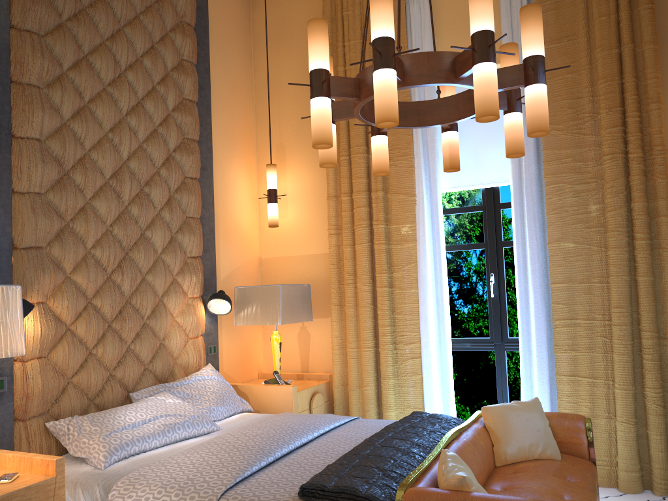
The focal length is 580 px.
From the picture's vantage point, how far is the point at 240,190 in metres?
4.96

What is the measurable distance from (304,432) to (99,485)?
1052 millimetres

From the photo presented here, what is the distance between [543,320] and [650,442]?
3.20 feet

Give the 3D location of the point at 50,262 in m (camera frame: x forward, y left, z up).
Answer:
(3.13, 1.53, 0.00)

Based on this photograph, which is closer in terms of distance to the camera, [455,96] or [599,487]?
[455,96]

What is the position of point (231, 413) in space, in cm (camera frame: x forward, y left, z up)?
(389, 69, -101)

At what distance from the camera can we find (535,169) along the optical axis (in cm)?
404

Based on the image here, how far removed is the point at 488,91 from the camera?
2079 mm

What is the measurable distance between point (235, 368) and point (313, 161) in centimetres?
186

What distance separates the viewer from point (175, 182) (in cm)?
408

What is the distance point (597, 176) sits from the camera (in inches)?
152

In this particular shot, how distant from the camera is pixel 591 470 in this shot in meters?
2.99

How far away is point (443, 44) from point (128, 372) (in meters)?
3.32

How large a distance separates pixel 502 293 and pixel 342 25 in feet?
8.21

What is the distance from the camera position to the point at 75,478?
273 cm

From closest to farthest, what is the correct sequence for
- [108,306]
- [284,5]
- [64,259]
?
[64,259] → [108,306] → [284,5]

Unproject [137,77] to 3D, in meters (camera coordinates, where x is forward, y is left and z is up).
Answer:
(3.80, 1.29, 1.22)

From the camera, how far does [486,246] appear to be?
4550 mm

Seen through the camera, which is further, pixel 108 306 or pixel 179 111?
pixel 179 111

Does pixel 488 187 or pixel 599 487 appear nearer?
pixel 599 487

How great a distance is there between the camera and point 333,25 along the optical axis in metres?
4.75

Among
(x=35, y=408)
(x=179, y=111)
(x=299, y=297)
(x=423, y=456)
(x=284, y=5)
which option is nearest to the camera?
(x=423, y=456)

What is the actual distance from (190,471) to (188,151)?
95.3 inches
